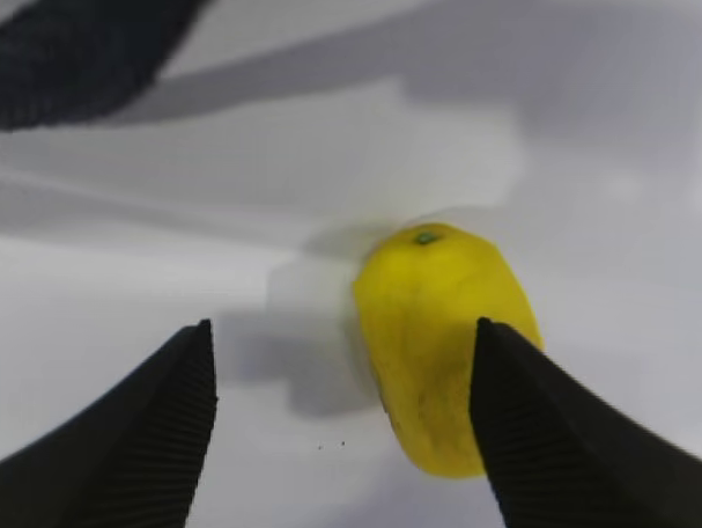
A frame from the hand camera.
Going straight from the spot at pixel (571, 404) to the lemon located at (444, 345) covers 4.9 cm.
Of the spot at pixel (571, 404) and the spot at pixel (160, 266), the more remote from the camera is the spot at pixel (160, 266).
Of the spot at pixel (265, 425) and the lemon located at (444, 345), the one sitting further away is the spot at pixel (265, 425).
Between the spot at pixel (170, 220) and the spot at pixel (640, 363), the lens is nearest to the spot at pixel (170, 220).
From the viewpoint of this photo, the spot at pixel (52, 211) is 14.0 cm away.
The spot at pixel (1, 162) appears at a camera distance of 13.4 cm.
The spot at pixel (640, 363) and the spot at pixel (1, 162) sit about 22.3 cm from each other.
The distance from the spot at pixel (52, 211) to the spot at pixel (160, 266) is 2.9 cm.
